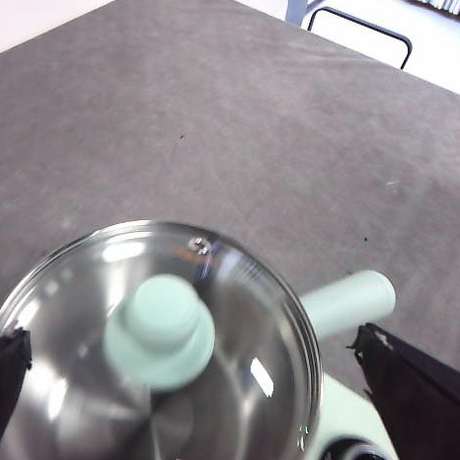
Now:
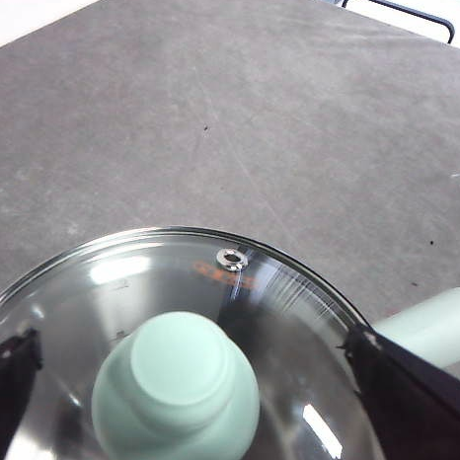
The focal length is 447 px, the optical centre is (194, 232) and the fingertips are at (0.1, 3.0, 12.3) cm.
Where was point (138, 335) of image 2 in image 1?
[138, 288]
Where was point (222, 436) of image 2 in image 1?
[190, 354]
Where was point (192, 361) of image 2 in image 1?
[173, 303]
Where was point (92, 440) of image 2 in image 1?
[99, 368]
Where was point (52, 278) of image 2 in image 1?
[66, 261]
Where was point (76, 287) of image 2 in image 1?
[85, 267]
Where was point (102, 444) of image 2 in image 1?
[111, 363]
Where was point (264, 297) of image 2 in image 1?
[222, 273]
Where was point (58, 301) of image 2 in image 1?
[71, 277]
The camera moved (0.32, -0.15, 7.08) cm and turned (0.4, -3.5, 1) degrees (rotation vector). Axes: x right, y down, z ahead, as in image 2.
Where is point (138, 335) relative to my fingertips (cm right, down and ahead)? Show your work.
In image 1: (138, 288)
Lens distortion: small
Corrected for the turn = (138, 288) rotated by (-0.4, 3.5, -1) degrees = (167, 292)
Parallax in y = 292 − 335 = -43 px
Pixels from centre = 292 − 232 = 60 px
Depth = (focal length × move down − pixels from centre × move ahead) / parallax = (447 × (-0.15) − 60 × 7.08) / (-43) = (-67.05 − 424.8) / (-43) = -491.85 / (-43) = 11.4 cm
Right of the camera = (x − centre x) × depth / focal length = (138 − 194) × 11.4 / 447 = -1.4 cm
Down from the camera = (y − centre y) × depth / focal length = (335 − 232) × 11.4 / 447 = 2.6 cm
From the fingertips = (right, down, depth) − fingertips = (-1.4, 2.6, 11.4) − (0.1, 3.0, 12.3) = (-1.5, -0.4, -0.9) cm
Between the fingers? yes
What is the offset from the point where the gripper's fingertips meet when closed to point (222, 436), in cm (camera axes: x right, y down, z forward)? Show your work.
In image 1: (190, 354)
Lens distortion: small
Corrected for the turn = (190, 354) rotated by (-0.4, 3.5, -1) degrees = (220, 357)
Parallax in y = 357 − 436 = -79 px
Pixels from centre = 357 − 232 = 125 px
Depth = (focal length × move down − pixels from centre × move ahead) / parallax = (447 × (-0.15) − 125 × 7.08) / (-79) = (-67.05 − 885) / (-79) = -952.05 / (-79) = 12.1 cm
Right of the camera = (x − centre x) × depth / focal length = (222 − 194) × 12.1 / 447 = 0.8 cm
Down from the camera = (y − centre y) × depth / focal length = (436 − 232) × 12.1 / 447 = 5.5 cm
From the fingertips = (right, down, depth) − fingertips = (0.8, 5.5, 12.1) − (0.1, 3.0, 12.3) = (0.7, 2.5, -0.2) cm
Between the fingers? no
